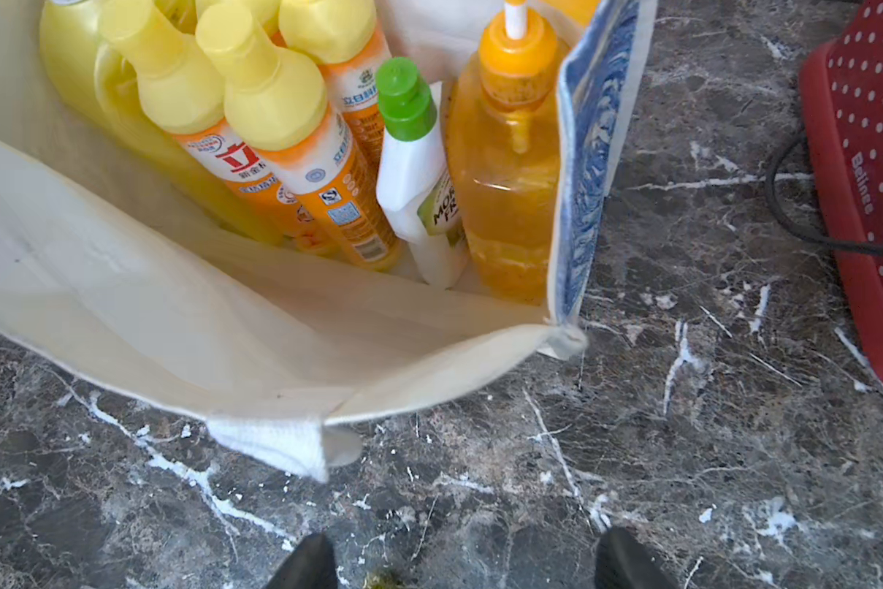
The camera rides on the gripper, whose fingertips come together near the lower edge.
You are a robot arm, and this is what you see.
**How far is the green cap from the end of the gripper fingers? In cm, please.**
From the end effector fingertips to the green cap it is 21 cm.

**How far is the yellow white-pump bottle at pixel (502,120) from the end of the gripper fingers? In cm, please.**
From the end effector fingertips to the yellow white-pump bottle at pixel (502,120) it is 18 cm.

